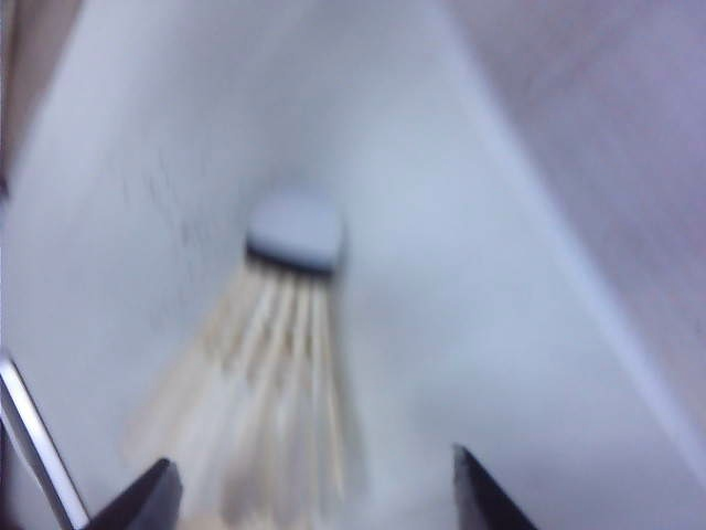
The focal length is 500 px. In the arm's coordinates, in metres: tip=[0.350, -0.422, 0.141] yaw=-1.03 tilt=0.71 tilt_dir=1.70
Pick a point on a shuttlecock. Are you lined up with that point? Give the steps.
Shuttlecock: pixel (244, 413)
Spot straight below the gripper: (457, 368)
Error right in the picture ≈ -0.082 m
Error up in the picture ≈ -0.042 m
Picture right, in the arm's axes = (cos(yaw), sin(yaw)) = (cos(-1.03), sin(-1.03)) = (0.515, -0.857)
Picture up, in the arm's axes = (-sin(yaw), cos(yaw)) = (0.857, 0.515)
Move = error right × picture right + error up × picture up = -0.082 × (0.515, -0.857) + (-0.042) × (0.857, 0.515) = (-0.078, 0.049) m
New position = tip + move = (0.350, -0.422) + (-0.078, 0.049) = (0.272, -0.373) m
Distance to move = √((-0.078)² + 0.049²) = 0.092 m
Lined up (within 0.02 m)? 0.092 ≥ 0.02, so no
